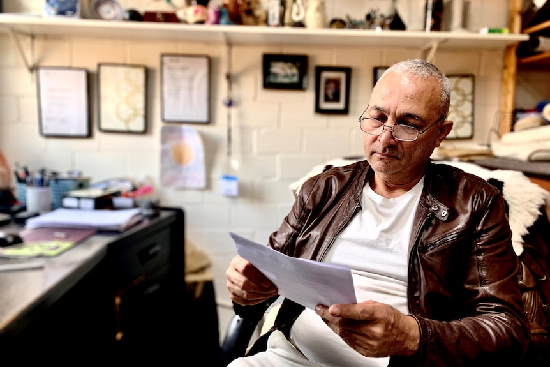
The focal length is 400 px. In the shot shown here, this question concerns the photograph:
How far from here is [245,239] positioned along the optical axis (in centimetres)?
77

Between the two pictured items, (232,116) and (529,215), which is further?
(232,116)

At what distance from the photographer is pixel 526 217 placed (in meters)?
1.12

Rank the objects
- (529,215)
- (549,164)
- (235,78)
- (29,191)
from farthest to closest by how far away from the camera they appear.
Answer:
(235,78) → (29,191) → (549,164) → (529,215)

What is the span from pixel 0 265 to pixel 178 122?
1.17m

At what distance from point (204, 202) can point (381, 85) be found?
4.62ft

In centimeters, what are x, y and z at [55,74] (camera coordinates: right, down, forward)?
(-112, -56, 203)

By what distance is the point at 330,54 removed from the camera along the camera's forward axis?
2.08 m

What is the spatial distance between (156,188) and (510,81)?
193 cm

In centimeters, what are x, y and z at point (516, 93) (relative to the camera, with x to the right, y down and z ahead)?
(130, -48, 213)

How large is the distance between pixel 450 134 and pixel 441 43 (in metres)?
0.47

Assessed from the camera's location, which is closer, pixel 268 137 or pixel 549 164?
pixel 549 164

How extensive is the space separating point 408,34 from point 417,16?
0.38m

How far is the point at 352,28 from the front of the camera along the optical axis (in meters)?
1.91

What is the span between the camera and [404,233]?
3.14 ft

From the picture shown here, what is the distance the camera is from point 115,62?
6.74 ft

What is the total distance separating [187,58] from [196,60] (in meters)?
0.04

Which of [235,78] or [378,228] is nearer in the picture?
[378,228]

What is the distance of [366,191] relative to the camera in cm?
104

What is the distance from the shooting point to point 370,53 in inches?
81.9

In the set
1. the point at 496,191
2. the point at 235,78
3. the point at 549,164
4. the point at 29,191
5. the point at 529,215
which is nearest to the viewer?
the point at 496,191

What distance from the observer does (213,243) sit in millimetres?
2176

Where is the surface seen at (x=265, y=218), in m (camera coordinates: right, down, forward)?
(-0.05, 0.19, 2.16)
